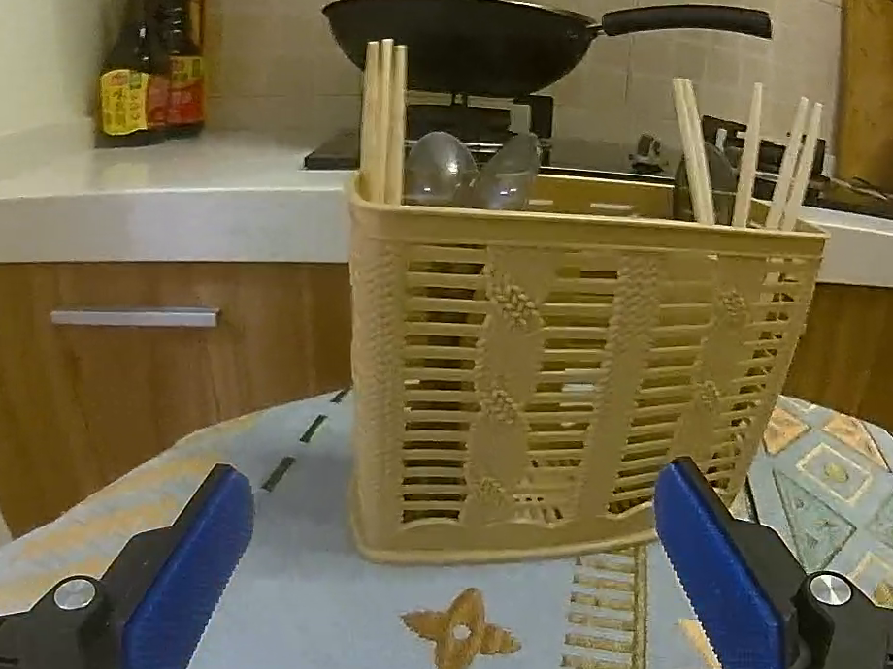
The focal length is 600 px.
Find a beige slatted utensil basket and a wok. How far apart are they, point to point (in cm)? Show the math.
Beige slatted utensil basket: at (540, 357), depth ≈ 20.1 cm
Wok: at (475, 42), depth ≈ 55.0 cm
Gap in the image plane ≈ 28.6 cm
Depth gap = 55.0 - 20.1 = 34.9 cm
Total distance = √(gap in the image plane² + depth gap²) = √(28.6² + 34.9²) = 45.1 cm
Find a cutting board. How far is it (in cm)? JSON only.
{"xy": [890, 28], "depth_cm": 90.6}
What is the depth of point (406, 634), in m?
0.20
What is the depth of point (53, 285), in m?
0.39
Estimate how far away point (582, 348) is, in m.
0.20
